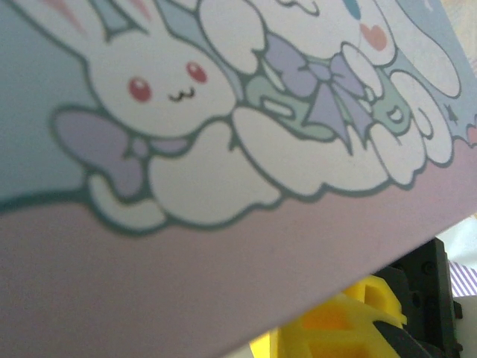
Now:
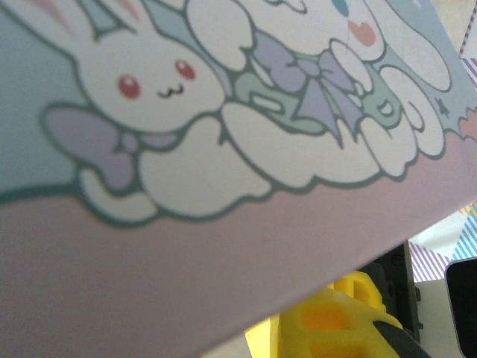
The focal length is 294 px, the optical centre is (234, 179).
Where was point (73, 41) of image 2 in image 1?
moved
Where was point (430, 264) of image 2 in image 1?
[464, 281]
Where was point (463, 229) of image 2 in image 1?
out of view
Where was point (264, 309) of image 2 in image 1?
moved
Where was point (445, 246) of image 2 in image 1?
out of view
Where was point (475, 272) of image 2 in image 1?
out of view
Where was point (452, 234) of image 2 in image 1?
out of view
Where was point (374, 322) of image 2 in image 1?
on the gripper
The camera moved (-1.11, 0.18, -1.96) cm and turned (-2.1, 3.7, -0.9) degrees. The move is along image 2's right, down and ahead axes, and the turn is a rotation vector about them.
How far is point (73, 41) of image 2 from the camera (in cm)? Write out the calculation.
In image 1: it moved, so can't triangulate
Depth by eye: about 4.4 cm
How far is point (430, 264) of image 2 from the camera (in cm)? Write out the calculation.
In image 1: (464, 281)
Lens distortion: small
Corrected for the turn = (464, 281) rotated by (2.1, -3.7, 0.9) degrees = (431, 268)
Shift in y = 268 - 264 = 4 px, too small to triangulate
Depth by eye: about 57.2 cm
